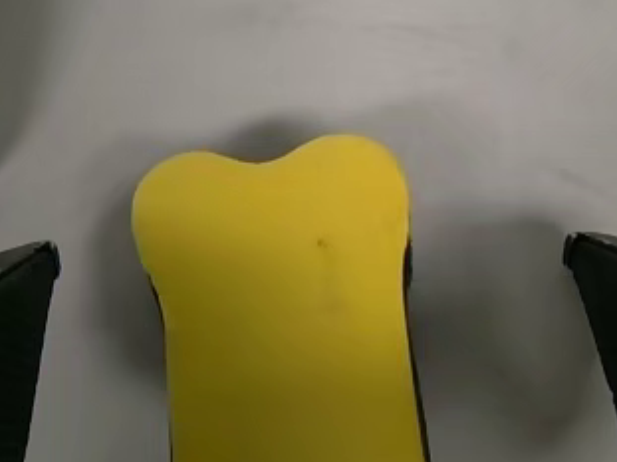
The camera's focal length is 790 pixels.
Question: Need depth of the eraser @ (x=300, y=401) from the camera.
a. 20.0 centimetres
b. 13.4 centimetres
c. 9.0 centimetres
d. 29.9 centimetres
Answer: c.

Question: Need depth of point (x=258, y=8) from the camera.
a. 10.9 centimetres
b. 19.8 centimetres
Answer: a.

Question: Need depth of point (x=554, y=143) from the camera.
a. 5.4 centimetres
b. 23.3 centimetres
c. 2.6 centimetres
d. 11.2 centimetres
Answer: d.

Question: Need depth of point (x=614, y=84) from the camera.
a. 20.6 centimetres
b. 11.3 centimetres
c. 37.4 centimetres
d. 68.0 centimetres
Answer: b.

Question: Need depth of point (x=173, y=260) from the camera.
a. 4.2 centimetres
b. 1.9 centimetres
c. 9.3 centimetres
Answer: c.

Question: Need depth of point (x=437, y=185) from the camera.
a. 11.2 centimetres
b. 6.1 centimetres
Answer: a.

